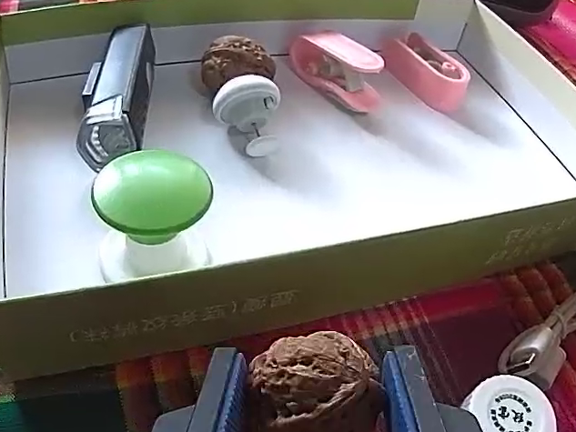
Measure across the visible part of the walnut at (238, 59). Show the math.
Real size ~ 2.8 cm
Edge pixels: (200, 70), (267, 51)
Size in pixels = sqrt((267 - 200)**2 + (70 - 51)**2) = 70 px
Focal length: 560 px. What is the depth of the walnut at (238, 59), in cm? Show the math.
Depth = focal length * real size / size in pixels = 560 * 2.8 / 70 = 22.4 cm
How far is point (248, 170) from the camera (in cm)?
20.5
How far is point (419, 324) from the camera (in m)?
0.172
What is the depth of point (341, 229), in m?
0.193
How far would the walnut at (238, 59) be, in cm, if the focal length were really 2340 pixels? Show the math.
Depth = focal length * real size / size in pixels = 2340 * 2.8 / 70 = 93.6 cm
